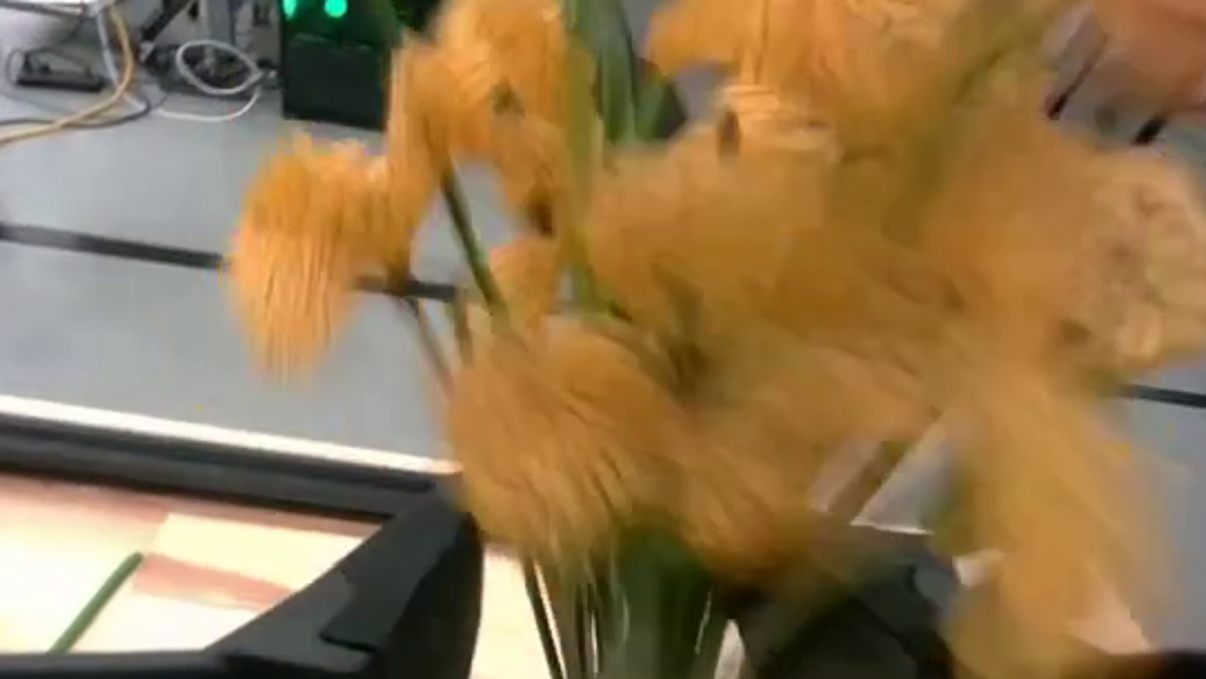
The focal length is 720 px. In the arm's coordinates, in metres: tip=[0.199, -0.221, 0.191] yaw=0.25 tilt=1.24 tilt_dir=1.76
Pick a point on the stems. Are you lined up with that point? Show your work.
Stems: pixel (641, 624)
Spot straight below the gripper: (606, 503)
Gap right in the picture: about 0.001 m
Gap up in the picture: about -0.026 m
Picture right, in the arm's axes = (cos(yaw), sin(yaw)) = (cos(0.25), sin(0.25)) = (0.969, 0.247)
Picture up, in the arm's axes = (-sin(yaw), cos(yaw)) = (-0.247, 0.969)
Move = gap right * picture right + gap up * picture up = 0.001 * (0.969, 0.247) + (-0.026) * (-0.247, 0.969) = (0.007, -0.025) m
New position = tip + move = (0.199, -0.221) + (0.007, -0.025) = (0.206, -0.246) m
Length of the move = sqrt(0.007^2 + (-0.025)^2) = 0.026 m
Lined up (within 0.02 m)? 0.026 >= 0.02, so no
